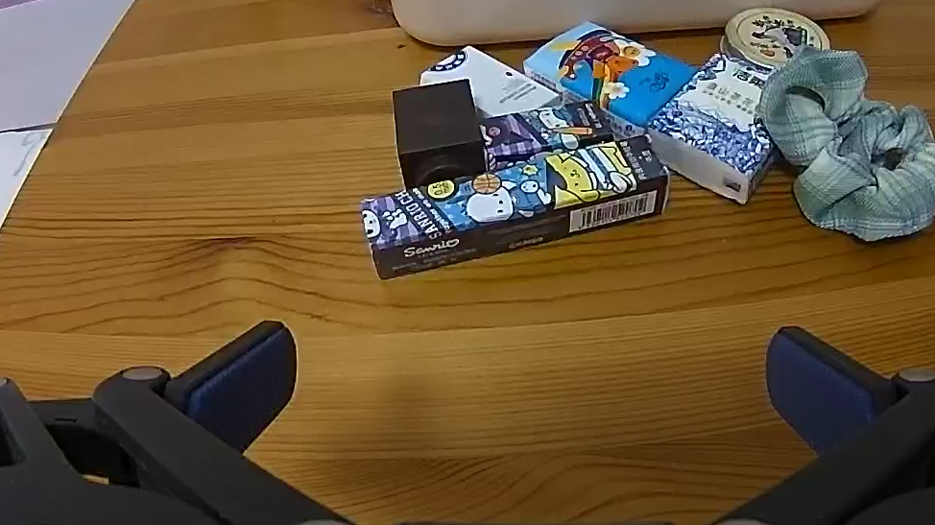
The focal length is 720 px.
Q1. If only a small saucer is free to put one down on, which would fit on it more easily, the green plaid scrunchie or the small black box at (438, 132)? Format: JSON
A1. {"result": "the small black box"}

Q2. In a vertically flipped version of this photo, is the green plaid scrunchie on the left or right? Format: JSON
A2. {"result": "right"}

